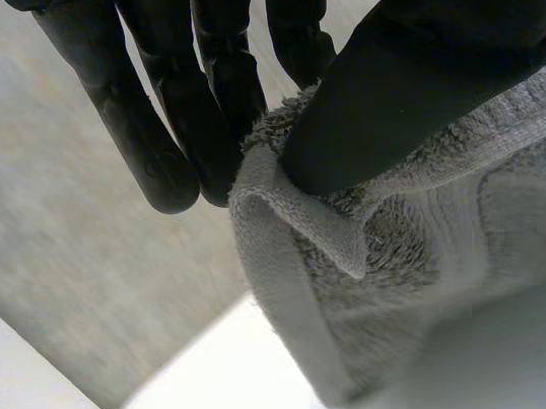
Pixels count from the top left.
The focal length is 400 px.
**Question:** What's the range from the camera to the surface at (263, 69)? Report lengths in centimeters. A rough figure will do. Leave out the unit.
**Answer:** 65

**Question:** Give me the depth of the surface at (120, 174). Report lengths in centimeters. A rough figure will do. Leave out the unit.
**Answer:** 60

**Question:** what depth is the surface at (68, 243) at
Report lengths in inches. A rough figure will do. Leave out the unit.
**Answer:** 23

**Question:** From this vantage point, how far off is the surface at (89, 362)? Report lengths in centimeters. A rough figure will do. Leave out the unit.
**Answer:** 62

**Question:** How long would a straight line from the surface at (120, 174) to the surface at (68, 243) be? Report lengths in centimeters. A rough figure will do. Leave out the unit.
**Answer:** 13

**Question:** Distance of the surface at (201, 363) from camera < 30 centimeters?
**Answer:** no

